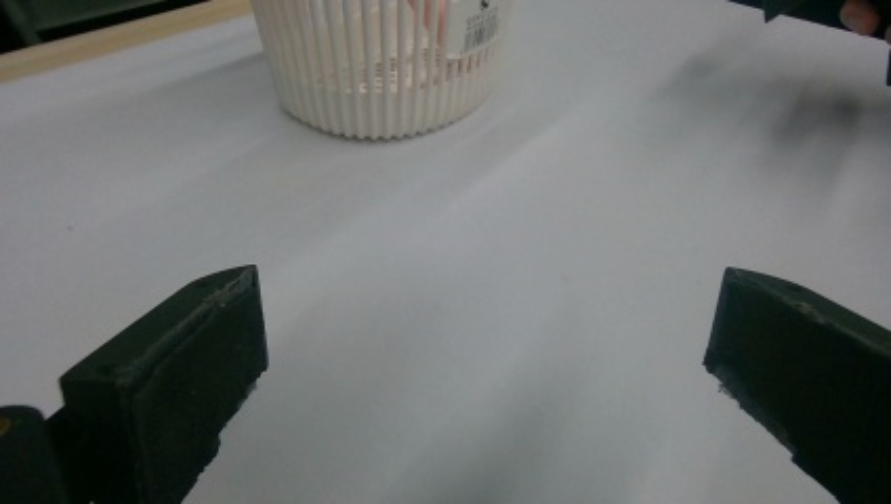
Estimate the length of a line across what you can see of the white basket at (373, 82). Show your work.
Real size ≈ 12.3 cm
Edge pixels: (272, 69), (492, 69)
Size in the image = 492 − 272 = 220 px
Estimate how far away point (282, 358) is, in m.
0.169
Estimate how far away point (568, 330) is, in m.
0.185
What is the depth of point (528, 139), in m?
0.276
